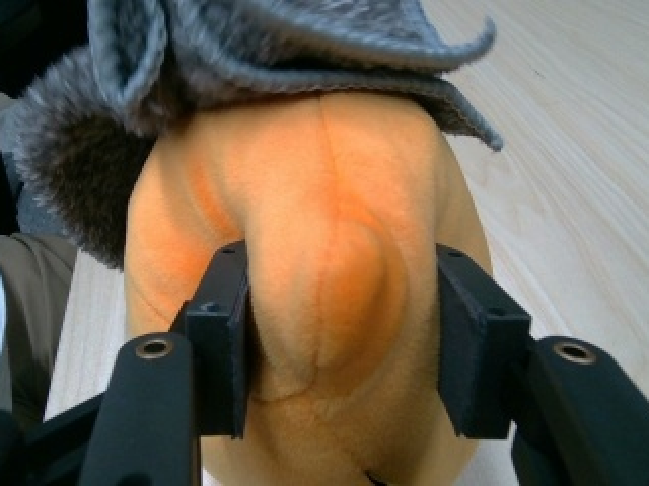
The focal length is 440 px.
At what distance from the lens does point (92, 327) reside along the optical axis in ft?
0.65

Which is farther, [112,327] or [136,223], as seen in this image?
[112,327]

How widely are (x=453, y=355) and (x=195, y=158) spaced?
0.06 meters

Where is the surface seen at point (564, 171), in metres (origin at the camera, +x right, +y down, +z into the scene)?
(0.151, -0.045, 0.287)

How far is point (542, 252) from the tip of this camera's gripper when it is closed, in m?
0.17

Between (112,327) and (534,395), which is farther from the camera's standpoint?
(112,327)

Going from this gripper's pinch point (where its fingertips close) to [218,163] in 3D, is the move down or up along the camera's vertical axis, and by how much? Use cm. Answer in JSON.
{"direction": "up", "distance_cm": 2.3}

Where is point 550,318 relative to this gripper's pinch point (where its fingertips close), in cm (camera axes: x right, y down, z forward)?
(10.4, 2.9, 10.0)

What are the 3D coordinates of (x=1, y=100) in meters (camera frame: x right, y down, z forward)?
(-1.113, -0.493, 1.431)

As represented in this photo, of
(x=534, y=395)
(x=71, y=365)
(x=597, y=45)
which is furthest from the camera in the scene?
(x=597, y=45)

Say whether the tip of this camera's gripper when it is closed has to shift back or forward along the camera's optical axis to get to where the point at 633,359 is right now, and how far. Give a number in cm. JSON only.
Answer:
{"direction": "forward", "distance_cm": 8.7}

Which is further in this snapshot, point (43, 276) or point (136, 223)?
point (43, 276)

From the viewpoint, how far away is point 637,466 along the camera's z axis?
0.157 feet

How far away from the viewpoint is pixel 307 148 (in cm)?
8.5

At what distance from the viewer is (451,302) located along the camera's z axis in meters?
0.08

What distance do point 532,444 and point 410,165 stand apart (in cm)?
5.2

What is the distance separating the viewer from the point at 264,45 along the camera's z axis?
83 mm

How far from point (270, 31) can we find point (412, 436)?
0.08 meters

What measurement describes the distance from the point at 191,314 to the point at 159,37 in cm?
6.4

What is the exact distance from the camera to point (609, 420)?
0.05 metres

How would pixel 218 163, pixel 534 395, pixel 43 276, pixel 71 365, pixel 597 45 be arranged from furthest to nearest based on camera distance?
pixel 597 45 → pixel 43 276 → pixel 71 365 → pixel 218 163 → pixel 534 395

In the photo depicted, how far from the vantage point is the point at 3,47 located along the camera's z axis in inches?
12.42

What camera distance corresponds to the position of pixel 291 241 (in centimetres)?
7.5

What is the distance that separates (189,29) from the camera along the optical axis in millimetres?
94

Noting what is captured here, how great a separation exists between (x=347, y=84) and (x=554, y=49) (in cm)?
39.7

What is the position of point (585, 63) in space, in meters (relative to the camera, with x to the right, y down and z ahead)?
(0.221, -0.153, 0.389)

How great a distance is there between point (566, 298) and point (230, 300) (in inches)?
7.84
